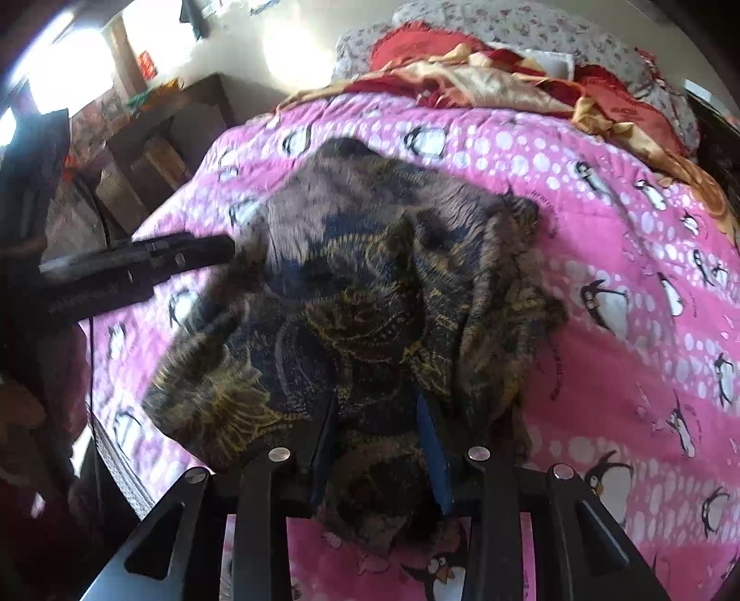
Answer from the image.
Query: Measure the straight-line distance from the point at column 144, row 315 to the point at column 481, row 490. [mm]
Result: 352 mm
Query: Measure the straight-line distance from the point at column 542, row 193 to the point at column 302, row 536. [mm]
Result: 356 mm
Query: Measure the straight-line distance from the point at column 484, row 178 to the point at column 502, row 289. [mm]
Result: 204 mm
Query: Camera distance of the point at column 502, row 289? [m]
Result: 0.134 m
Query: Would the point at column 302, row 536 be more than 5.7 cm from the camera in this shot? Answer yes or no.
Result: yes
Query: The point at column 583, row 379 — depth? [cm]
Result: 14.4 cm
